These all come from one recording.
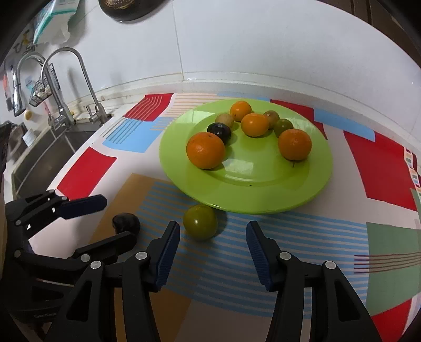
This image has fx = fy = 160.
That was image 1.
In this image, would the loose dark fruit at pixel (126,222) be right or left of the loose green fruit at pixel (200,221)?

left

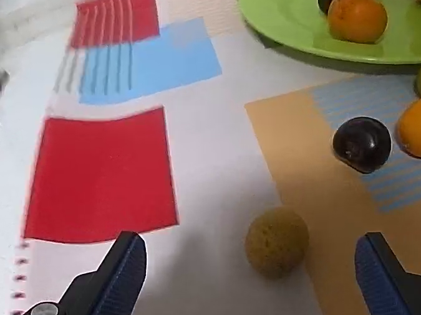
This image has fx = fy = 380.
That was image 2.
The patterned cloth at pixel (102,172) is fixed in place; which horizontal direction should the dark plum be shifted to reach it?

left

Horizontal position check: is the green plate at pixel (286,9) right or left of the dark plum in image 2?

left

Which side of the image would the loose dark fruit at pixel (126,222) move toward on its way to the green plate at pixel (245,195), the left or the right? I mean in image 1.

right

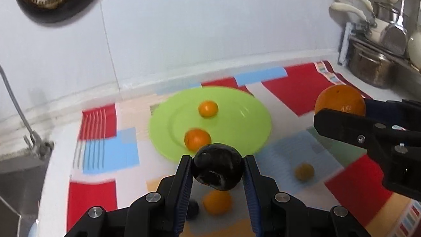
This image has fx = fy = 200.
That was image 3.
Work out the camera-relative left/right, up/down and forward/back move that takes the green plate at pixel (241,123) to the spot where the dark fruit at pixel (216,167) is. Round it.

left 4 cm, then down 1 cm, then back 25 cm

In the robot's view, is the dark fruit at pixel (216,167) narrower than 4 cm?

yes

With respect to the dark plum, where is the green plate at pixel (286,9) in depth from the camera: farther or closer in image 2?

farther

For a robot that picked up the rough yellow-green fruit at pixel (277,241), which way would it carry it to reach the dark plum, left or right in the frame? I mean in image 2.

right

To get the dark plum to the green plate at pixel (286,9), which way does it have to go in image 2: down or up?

up

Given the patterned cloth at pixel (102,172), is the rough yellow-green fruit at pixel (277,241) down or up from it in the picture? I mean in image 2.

down

